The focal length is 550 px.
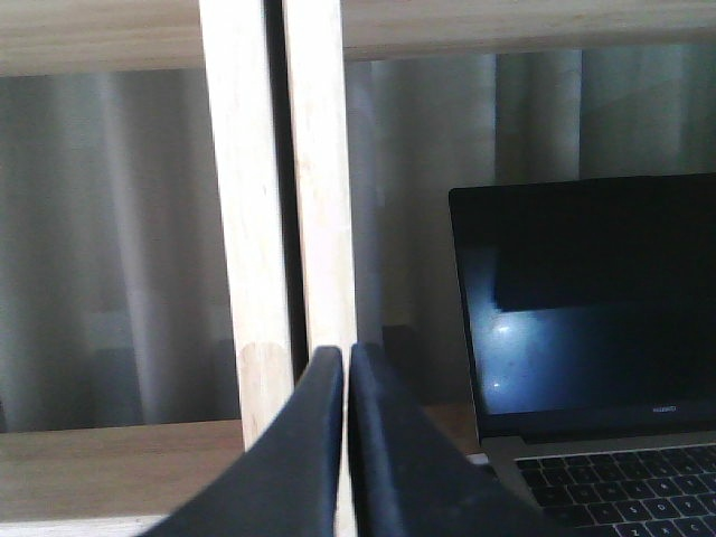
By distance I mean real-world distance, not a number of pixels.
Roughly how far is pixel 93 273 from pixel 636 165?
1.802 feet

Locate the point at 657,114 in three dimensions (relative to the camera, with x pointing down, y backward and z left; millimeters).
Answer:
(-125, -547, -307)

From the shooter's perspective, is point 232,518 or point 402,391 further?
point 402,391

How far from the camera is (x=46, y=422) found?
0.57m

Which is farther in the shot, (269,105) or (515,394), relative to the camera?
(515,394)

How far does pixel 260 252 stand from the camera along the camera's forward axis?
0.18m

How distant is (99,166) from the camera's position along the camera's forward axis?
54.2 centimetres

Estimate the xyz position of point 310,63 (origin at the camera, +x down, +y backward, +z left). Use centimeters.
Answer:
(-5.5, -17.1, 1.1)

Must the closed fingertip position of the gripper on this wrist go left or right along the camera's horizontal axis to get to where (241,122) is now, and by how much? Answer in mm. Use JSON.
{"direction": "left", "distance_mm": 33}

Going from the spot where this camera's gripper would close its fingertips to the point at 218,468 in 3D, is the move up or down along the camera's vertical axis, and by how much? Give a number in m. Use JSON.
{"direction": "down", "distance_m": 0.118}

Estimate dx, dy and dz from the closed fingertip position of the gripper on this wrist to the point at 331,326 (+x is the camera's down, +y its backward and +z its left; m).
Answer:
(-0.002, -0.062, 0.005)

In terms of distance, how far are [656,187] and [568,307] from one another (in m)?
0.13

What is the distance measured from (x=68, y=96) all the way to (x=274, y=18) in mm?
442

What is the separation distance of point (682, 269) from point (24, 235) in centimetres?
61.0

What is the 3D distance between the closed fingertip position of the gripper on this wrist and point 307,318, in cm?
6.4

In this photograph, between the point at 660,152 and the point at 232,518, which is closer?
the point at 232,518

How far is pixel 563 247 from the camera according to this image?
0.47 m

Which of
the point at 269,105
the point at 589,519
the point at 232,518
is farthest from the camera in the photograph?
the point at 589,519

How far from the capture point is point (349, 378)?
110mm

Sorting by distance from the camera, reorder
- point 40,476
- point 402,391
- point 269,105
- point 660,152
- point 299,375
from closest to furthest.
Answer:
1. point 402,391
2. point 269,105
3. point 299,375
4. point 40,476
5. point 660,152

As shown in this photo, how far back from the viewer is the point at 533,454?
1.357 feet

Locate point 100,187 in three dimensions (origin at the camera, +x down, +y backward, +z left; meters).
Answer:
(-0.054, -0.545, 0.241)

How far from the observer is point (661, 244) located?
46.5 cm

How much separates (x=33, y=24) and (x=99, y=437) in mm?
362

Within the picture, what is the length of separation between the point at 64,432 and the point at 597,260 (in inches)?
19.17

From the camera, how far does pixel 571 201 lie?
18.59 inches

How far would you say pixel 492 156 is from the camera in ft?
1.73
